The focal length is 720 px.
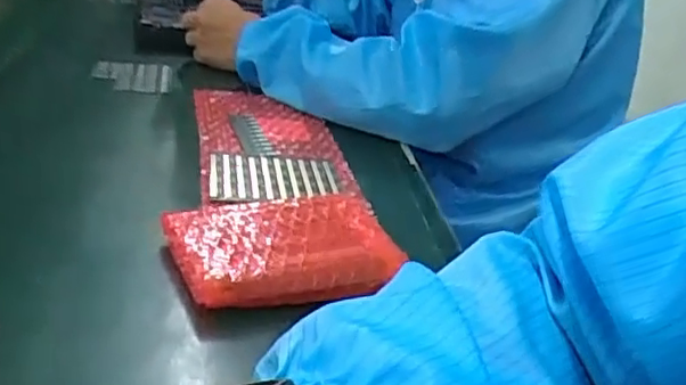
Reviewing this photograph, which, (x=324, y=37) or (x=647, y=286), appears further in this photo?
(x=324, y=37)

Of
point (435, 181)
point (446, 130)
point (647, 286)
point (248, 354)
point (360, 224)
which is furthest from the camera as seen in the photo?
point (435, 181)

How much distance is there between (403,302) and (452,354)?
3.1cm

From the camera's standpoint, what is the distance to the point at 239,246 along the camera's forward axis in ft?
1.37

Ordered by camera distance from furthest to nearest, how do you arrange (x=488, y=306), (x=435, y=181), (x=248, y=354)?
1. (x=435, y=181)
2. (x=248, y=354)
3. (x=488, y=306)

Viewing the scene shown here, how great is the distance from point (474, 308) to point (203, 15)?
23.18 inches

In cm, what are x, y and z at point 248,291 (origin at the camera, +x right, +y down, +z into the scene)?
(-5.0, 5.3, 38.6)

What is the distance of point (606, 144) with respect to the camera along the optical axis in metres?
0.32

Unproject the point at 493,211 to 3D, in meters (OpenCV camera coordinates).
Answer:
(0.170, 0.021, 0.811)

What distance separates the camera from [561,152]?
0.80 m

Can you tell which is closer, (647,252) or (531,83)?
(647,252)

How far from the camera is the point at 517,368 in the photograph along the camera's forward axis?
0.29 m

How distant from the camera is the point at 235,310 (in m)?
0.39

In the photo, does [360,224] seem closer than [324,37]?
Yes

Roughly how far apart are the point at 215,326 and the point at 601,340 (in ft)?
0.65

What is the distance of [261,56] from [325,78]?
6.9 cm

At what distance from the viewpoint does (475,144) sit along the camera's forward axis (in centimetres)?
77.2

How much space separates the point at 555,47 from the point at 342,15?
381 mm

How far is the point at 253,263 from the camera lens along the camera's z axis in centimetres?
40.4

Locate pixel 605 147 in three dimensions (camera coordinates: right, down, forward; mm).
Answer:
(116, -20, 318)

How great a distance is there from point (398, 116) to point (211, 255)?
11.70 inches

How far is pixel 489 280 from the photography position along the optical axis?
0.32 meters

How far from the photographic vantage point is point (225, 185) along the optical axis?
20.95 inches
